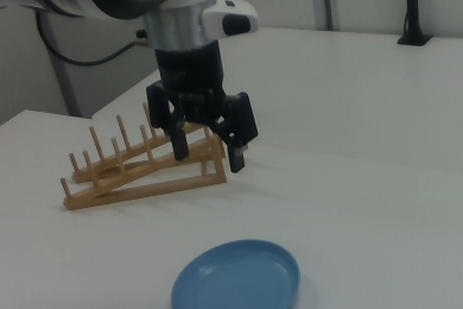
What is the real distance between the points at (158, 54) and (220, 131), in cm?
11.5
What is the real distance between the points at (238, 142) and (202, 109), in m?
0.057
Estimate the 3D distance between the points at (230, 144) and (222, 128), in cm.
2.1
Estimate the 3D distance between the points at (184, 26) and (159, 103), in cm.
14.8
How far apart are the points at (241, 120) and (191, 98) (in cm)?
7.2
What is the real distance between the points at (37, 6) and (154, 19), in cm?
12.2
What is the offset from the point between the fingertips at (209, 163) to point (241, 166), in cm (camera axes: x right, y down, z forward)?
4.5, 0.6, -3.5
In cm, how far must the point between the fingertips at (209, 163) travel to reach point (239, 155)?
6.2
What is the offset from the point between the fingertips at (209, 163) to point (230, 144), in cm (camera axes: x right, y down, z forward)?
3.4, -2.1, -5.6
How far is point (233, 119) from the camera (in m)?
0.853
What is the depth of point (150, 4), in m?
0.732
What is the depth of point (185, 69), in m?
0.826
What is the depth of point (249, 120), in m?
0.866
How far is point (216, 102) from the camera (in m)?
0.857
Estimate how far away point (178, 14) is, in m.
0.788
